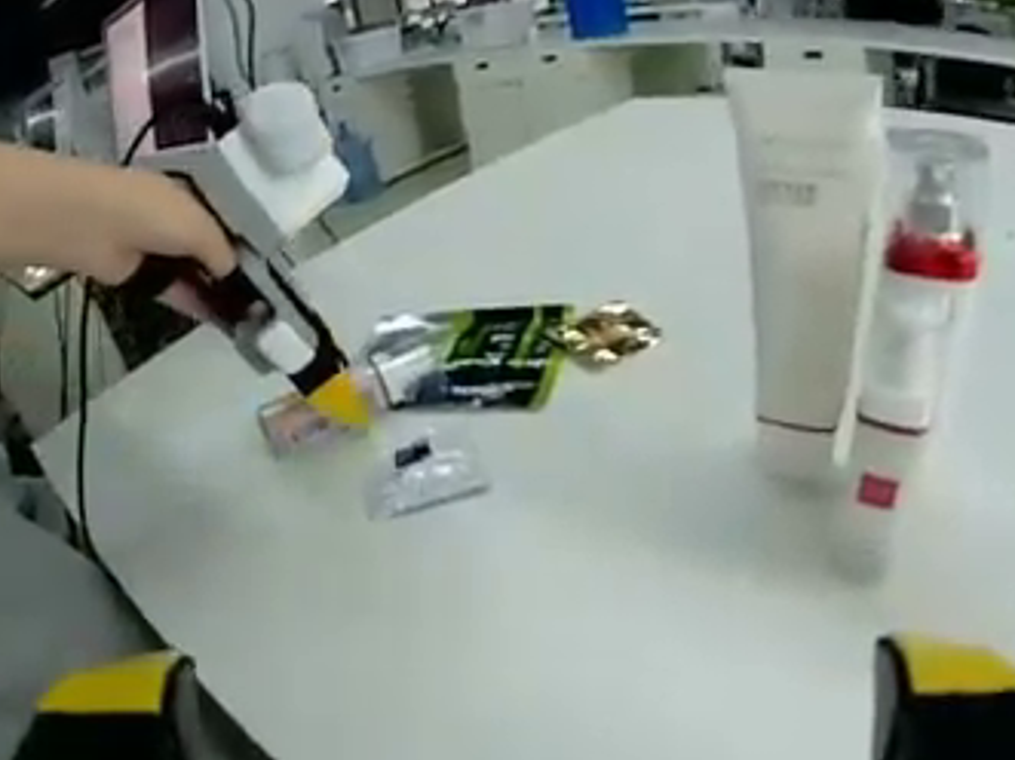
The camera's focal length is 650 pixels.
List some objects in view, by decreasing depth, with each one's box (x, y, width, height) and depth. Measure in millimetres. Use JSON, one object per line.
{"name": "green and black snack packet", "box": [368, 303, 202, 108], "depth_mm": 430}
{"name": "clear plastic packet", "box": [365, 432, 126, 89], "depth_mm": 344}
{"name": "white squeeze tube", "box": [727, 70, 159, 411], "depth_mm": 211}
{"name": "red and white pump bottle", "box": [834, 159, 147, 420], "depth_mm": 197}

